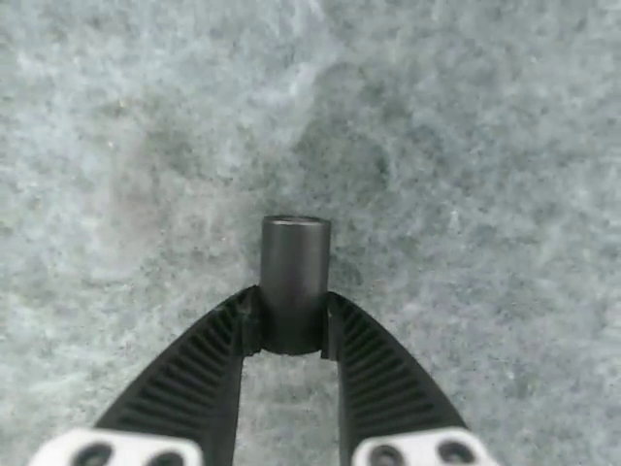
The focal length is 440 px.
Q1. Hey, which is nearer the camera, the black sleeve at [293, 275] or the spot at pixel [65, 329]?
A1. black sleeve at [293, 275]

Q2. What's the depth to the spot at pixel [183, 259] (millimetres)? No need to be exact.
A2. 134

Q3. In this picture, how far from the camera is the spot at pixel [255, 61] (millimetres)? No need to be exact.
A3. 122

